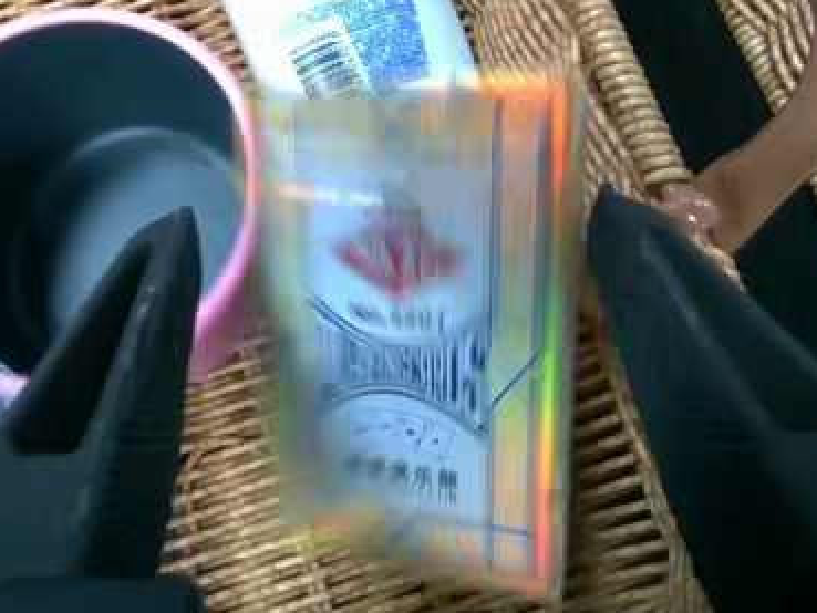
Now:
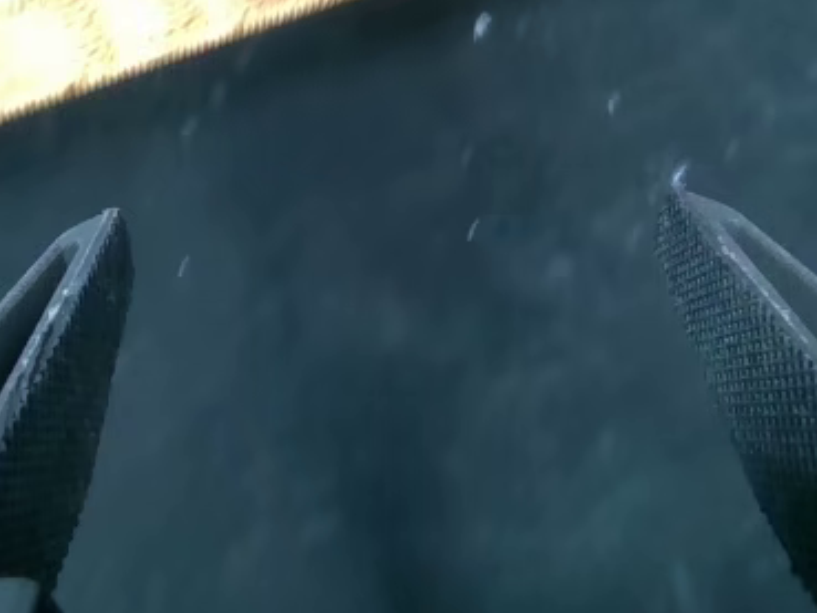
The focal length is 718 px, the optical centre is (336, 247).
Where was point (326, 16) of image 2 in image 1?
out of view
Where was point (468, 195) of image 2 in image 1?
out of view
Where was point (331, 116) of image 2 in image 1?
out of view
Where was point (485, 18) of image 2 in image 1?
out of view
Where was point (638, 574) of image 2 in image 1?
out of view
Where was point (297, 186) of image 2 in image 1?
out of view
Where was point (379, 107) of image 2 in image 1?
out of view
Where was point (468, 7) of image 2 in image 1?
out of view
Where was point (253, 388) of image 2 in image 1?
out of view
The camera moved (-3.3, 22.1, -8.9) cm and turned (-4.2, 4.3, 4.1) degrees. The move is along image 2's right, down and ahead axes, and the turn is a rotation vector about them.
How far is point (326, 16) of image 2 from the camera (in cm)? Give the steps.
In image 1: out of view, so can't triangulate
Depth ≈ 26.9 cm
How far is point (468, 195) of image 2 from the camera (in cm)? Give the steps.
In image 1: out of view, so can't triangulate
Depth ≈ 25.3 cm
